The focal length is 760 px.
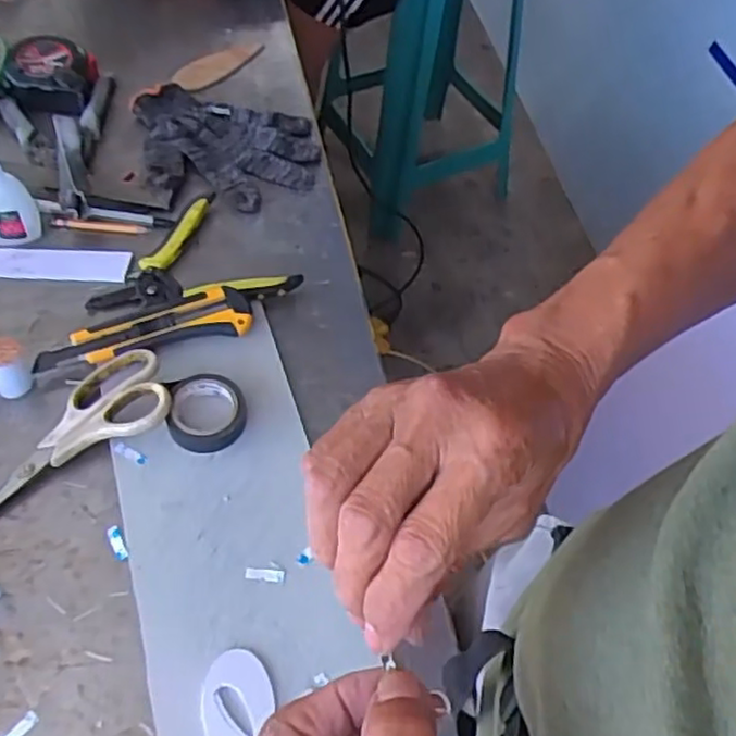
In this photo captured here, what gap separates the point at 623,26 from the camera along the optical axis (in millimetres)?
1675

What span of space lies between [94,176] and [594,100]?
57.42 inches

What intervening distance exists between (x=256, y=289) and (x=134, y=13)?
0.467 meters

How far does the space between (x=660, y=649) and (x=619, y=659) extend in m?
0.027

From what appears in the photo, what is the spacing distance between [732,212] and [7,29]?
80.0cm

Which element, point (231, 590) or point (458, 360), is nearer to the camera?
point (231, 590)

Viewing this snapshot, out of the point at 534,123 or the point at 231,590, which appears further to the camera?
the point at 534,123

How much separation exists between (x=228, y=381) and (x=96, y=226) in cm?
21.4

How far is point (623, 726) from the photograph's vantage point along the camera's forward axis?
25.6 cm

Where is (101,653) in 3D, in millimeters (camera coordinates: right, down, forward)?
(-165, 177, 472)

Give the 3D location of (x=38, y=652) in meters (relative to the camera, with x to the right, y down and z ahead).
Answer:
(-0.204, 0.176, 0.472)

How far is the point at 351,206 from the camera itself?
5.684 ft

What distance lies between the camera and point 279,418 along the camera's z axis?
0.571 m

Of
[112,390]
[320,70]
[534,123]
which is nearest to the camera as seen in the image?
[112,390]

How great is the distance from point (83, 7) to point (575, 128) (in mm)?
1336

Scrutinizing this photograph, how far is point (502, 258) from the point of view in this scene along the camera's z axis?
1.719m

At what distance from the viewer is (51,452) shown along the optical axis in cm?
53.4

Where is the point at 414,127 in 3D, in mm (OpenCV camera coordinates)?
(121, -620, 1942)

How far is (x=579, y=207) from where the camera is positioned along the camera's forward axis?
1991mm

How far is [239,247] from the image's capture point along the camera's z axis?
0.674m

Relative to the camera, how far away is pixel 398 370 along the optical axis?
1510 mm

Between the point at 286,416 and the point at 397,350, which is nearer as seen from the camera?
the point at 286,416

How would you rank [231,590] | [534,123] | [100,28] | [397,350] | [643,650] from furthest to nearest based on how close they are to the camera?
[534,123] > [397,350] > [100,28] > [231,590] > [643,650]
